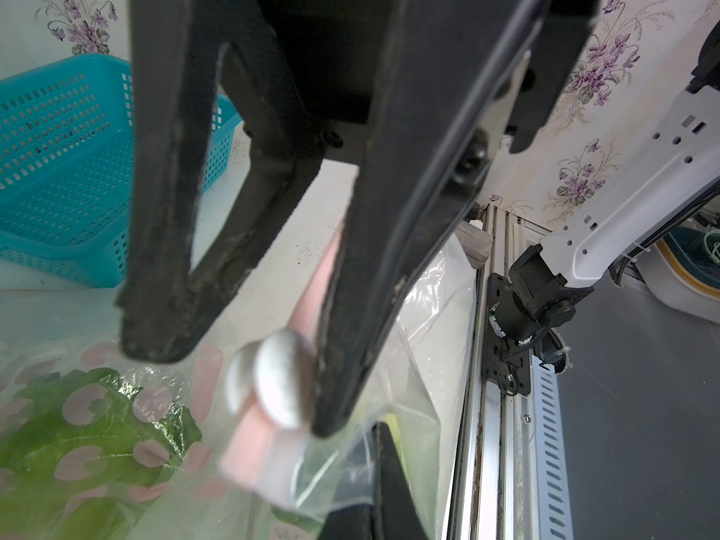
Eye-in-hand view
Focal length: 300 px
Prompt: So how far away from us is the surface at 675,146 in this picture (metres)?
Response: 0.251 m

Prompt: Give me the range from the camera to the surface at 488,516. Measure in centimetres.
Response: 32.6 cm

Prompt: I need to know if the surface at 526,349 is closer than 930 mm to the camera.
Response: Yes

